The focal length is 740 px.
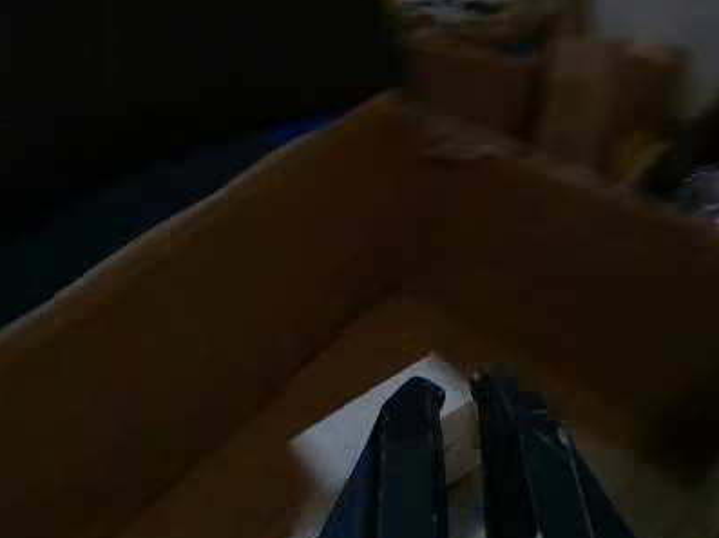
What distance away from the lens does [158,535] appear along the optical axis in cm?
48.3

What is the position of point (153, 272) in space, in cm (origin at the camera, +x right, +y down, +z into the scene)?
(-11.7, 0.2, 43.0)

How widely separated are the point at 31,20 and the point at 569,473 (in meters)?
0.44

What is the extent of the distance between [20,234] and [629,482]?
1.357ft

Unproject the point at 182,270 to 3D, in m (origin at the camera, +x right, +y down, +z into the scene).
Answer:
(-0.105, 0.002, 0.446)

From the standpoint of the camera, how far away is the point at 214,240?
18.00 inches

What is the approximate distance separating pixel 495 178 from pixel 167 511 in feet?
1.03

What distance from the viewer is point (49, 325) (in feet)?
1.30

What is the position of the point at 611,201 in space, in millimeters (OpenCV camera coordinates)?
(152, -40, 438)

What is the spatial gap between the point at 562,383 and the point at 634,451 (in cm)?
7.7

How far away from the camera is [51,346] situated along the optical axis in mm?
397

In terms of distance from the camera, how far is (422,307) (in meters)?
0.62

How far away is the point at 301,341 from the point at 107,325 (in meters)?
0.18

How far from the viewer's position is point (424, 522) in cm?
7.6

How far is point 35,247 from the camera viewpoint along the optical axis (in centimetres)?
45.5

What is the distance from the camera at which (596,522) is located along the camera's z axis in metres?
0.07

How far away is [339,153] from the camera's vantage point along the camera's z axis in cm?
51.4
